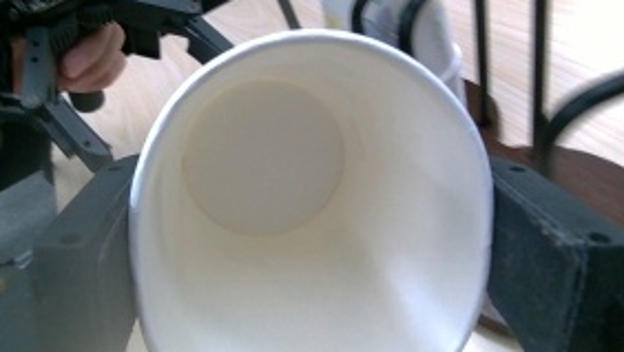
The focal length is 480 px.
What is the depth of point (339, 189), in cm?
15.0
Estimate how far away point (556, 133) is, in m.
0.125
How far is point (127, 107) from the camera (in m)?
0.469
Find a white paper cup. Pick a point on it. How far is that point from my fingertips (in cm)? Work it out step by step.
Where the fingertips would meet: at (306, 182), depth ≈ 11.2 cm
White paper cup: at (310, 198), depth ≈ 15.4 cm
Forward = object depth - fingertip depth = 15.4 - 11.2 = 4.2 cm
Right of the fingertips ≈ 0.5 cm
Down from the fingertips ≈ 0.7 cm
Distance = √(forward² + right² + down²) = √(4.2² + 0.5² + 0.7²) = 4.3 cm
